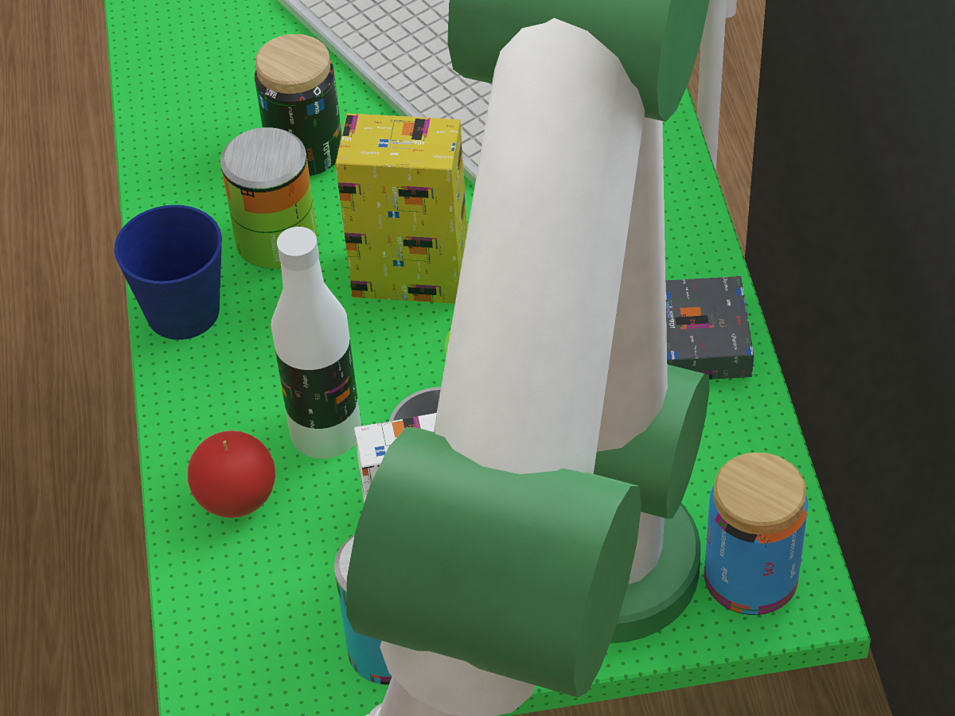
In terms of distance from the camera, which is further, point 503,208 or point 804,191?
point 804,191

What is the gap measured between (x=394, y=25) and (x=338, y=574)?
72.0 centimetres

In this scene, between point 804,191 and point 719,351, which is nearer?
point 719,351

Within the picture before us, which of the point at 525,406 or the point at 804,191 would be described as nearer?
the point at 525,406

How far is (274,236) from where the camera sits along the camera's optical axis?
1.885 metres

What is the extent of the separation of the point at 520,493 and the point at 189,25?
120.4cm

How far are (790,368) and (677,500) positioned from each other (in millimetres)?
1040

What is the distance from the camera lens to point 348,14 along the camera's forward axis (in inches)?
83.13

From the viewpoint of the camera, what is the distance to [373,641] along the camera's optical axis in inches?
62.64

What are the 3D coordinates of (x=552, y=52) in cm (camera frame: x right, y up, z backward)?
(3.9, 15.9, -112.8)

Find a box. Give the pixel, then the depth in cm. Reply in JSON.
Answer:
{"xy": [403, 206], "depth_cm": 179.8}

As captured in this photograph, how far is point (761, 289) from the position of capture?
267.1 cm

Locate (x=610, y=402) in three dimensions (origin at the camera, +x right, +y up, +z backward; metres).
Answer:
(0.089, -0.030, -1.457)

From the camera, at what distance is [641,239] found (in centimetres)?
131.5

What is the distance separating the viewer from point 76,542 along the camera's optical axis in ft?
8.255

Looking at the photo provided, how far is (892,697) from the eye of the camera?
2314 mm

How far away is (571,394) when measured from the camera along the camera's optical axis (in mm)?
1074

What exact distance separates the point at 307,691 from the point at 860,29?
33.53 inches
